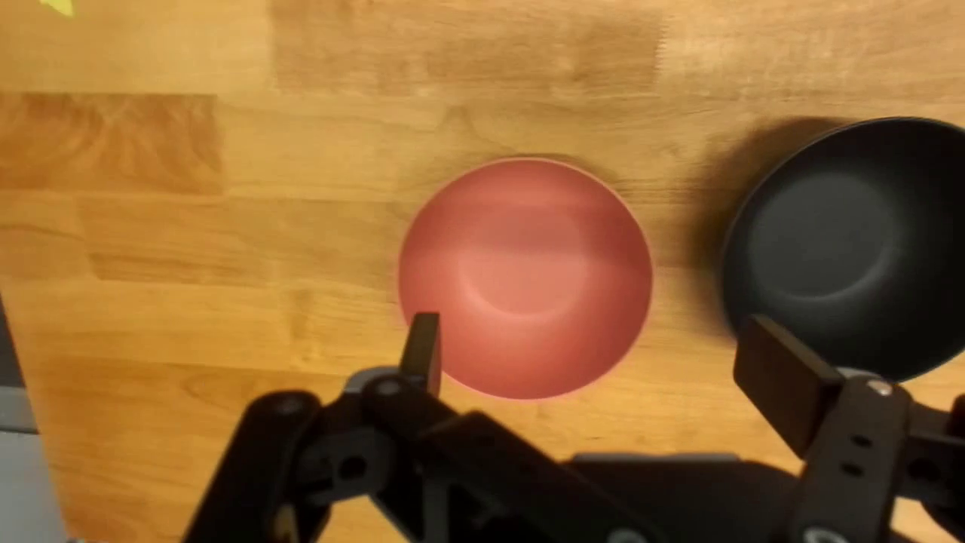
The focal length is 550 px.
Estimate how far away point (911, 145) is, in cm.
34.8
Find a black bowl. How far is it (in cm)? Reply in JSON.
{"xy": [825, 233], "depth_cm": 39.5}
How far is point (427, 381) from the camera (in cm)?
12.6
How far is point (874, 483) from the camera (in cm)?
8.1
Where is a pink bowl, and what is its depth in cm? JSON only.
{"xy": [525, 274], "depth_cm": 42.9}
